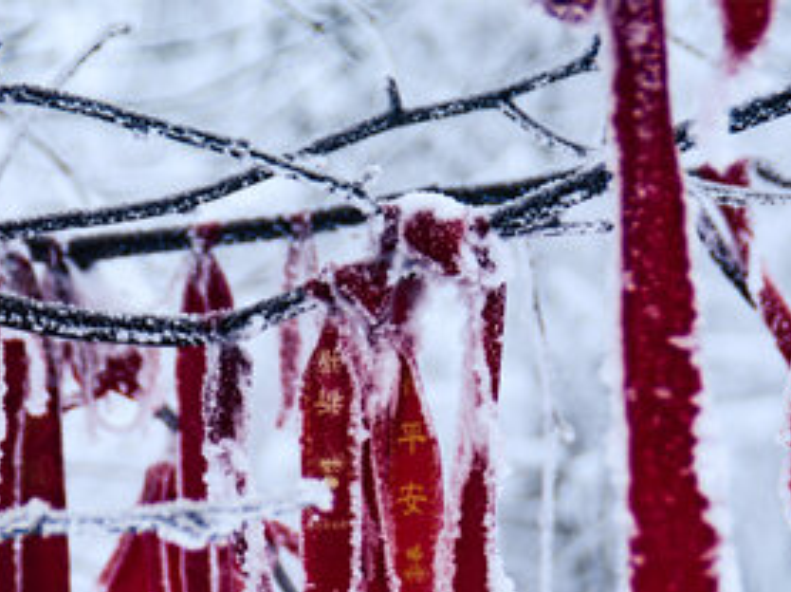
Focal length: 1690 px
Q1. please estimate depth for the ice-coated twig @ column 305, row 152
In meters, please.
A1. 1.101

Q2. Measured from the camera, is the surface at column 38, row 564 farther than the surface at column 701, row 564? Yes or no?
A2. Yes.

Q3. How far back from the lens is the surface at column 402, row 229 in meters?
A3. 0.825

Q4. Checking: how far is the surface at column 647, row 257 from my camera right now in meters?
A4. 0.643

